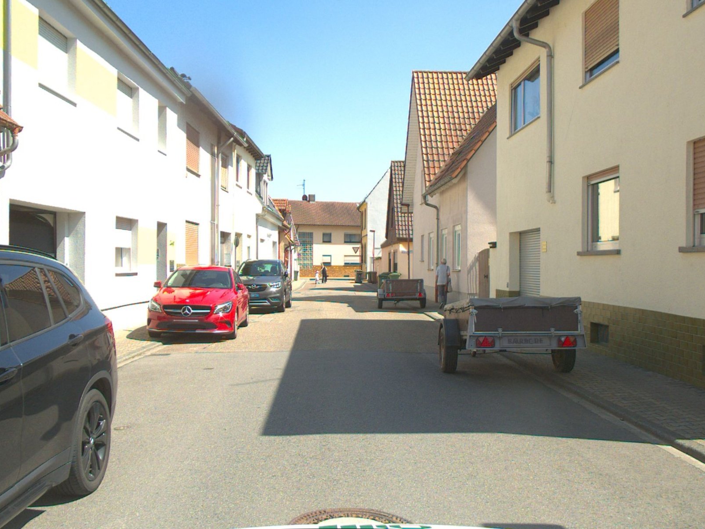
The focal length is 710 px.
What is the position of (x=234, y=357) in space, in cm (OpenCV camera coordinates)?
(-192, 144, 1154)

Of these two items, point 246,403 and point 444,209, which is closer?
point 246,403

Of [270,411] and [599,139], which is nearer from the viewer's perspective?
[270,411]

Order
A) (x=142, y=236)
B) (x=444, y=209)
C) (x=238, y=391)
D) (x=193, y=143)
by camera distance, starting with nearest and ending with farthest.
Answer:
(x=238, y=391) → (x=142, y=236) → (x=193, y=143) → (x=444, y=209)

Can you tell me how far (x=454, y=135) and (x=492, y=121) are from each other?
715 cm

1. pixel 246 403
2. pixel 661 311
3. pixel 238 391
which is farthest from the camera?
pixel 661 311

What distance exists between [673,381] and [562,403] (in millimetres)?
1894

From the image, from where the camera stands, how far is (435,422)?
6990 millimetres

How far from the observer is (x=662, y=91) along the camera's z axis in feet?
31.8

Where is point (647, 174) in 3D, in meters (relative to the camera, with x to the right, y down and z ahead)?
(4.18, -1.21, 10.18)

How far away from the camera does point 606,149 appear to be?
11598 mm

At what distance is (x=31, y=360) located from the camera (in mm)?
3595

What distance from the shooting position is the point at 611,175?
11.6 meters

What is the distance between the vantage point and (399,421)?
22.8 ft

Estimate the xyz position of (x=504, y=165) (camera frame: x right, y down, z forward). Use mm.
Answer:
(3828, -2388, 18026)

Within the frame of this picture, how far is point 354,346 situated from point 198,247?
463 inches

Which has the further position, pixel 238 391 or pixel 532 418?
pixel 238 391

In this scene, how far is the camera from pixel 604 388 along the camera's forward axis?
8.80 meters

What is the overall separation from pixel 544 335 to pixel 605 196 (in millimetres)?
4791

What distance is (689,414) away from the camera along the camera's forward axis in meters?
7.24

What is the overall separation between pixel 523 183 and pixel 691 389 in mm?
8481

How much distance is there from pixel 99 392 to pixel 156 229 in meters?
13.3

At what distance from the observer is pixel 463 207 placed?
23200 mm
